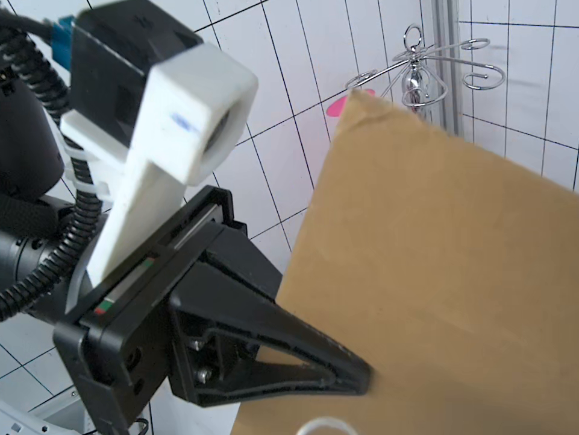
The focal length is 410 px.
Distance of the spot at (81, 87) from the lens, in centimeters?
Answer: 12.2 cm.
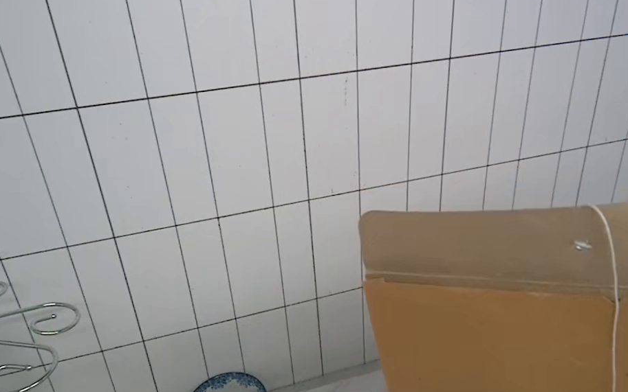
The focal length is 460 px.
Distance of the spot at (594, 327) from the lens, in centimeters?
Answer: 21.8 cm.
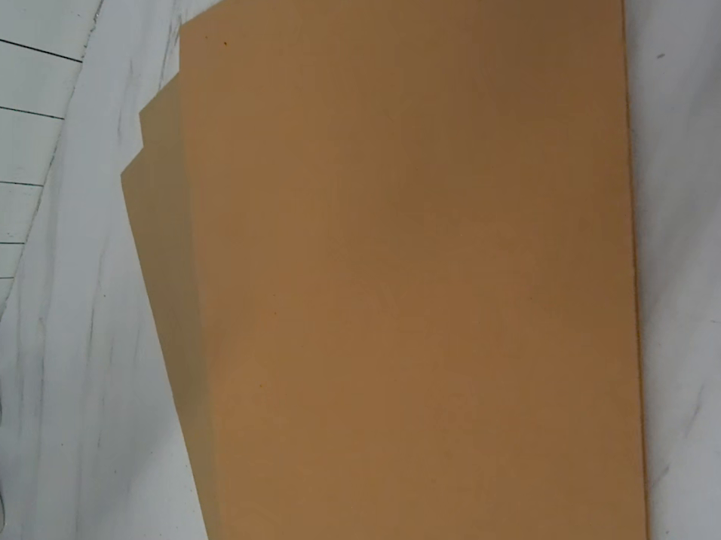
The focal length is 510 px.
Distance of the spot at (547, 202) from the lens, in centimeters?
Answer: 17.7 cm.
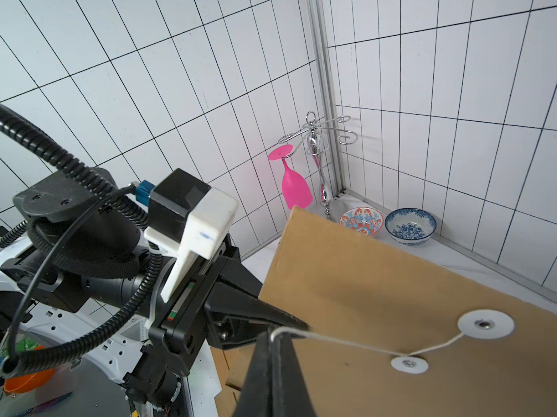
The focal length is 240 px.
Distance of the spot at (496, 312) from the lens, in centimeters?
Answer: 12.8 cm.
